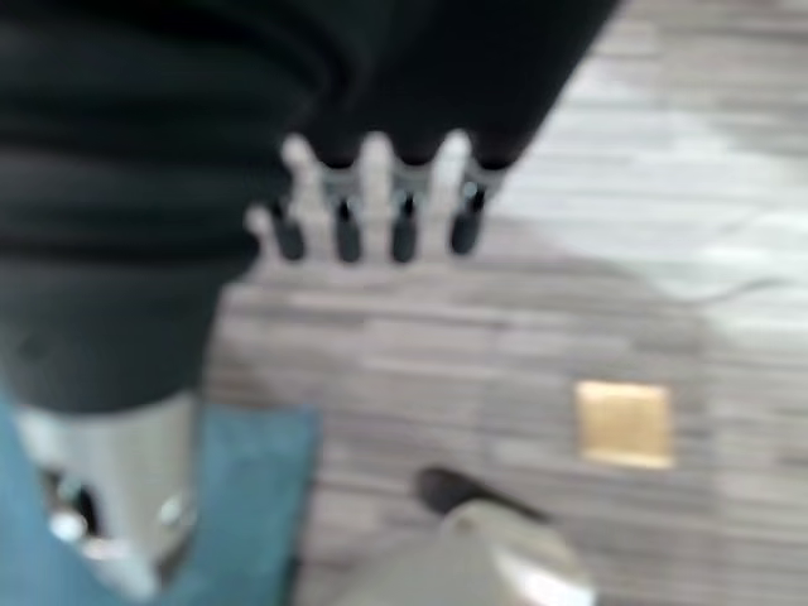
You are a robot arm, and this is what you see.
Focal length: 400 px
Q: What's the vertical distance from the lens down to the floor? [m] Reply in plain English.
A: The camera is 0.608 meters above the floor.
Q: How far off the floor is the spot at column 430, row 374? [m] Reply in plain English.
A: Measured up from the floor, the spot at column 430, row 374 is at 0.000 meters.
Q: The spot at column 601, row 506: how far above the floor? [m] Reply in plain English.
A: The spot at column 601, row 506 is 0.000 meters above the floor.
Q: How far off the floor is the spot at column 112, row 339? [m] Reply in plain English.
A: Measured up from the floor, the spot at column 112, row 339 is at 0.555 meters.
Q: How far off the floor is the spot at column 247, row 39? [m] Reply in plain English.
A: Measured up from the floor, the spot at column 247, row 39 is at 0.572 meters.
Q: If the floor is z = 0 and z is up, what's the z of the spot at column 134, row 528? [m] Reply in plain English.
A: Measured up from the floor, the spot at column 134, row 528 is at 0.531 meters.
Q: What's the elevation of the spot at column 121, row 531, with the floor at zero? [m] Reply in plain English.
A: Measured up from the floor, the spot at column 121, row 531 is at 0.532 meters.
